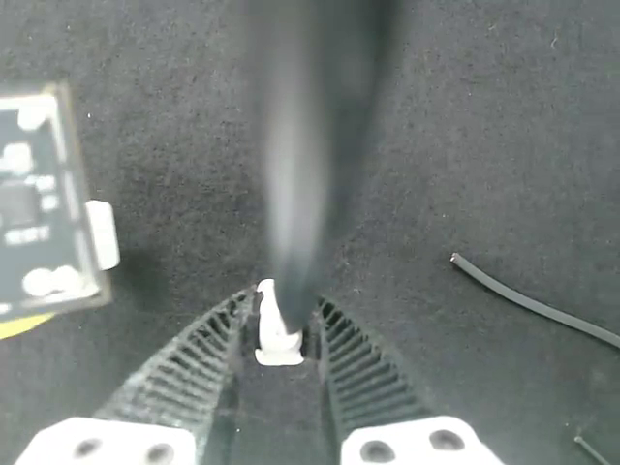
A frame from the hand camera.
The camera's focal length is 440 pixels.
> the depth at the surface at (427,212) (centimetres)?
Roughly 20.8 cm from the viewpoint.
> the depth at the surface at (617,228) (centimetres)?
Roughly 20.3 cm from the viewpoint.
> the depth at the surface at (528,335) (centimetres)?
Roughly 20.1 cm from the viewpoint.
> the depth at the surface at (573,116) (centimetres)?
Roughly 20.9 cm from the viewpoint.
> the depth at the surface at (57,315) (centimetres)?
Roughly 21.1 cm from the viewpoint.
> the depth at the surface at (423,215) (centimetres)?
Roughly 20.8 cm from the viewpoint.
